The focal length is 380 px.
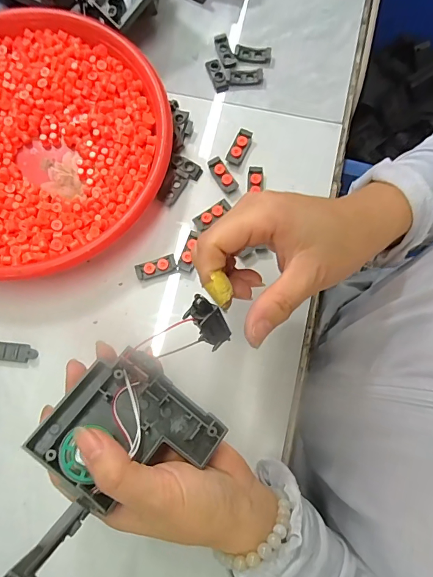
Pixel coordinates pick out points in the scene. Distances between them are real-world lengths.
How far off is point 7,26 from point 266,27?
247 millimetres

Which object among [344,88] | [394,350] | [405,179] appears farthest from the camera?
[344,88]

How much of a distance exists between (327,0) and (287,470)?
0.451 m

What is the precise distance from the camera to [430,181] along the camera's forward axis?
0.260m

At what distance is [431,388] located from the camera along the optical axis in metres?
0.194

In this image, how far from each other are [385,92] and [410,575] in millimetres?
830

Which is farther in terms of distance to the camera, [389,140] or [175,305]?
[389,140]

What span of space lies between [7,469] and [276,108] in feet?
1.293

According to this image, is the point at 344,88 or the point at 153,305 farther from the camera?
the point at 344,88

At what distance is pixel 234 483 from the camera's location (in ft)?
0.671

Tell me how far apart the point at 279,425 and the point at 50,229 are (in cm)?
24.6

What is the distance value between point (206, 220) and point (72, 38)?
21.5cm

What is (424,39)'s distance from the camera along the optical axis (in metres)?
0.794

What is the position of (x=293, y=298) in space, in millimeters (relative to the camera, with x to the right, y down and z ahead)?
(39, 7, 199)

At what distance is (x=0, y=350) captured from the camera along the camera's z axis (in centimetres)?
29.6

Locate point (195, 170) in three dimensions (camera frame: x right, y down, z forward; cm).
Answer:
(-2.1, -10.2, 35.4)

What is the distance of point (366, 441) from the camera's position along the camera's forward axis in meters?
0.230

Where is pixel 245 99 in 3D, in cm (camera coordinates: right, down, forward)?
(2.5, -17.5, 38.4)

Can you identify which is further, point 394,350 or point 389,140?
point 389,140

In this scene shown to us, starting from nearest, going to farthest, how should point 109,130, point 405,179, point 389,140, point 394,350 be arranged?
point 394,350 → point 405,179 → point 109,130 → point 389,140

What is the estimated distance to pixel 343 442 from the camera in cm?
25.8

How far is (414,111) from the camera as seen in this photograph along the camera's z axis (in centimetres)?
80.6

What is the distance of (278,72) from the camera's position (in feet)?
1.294
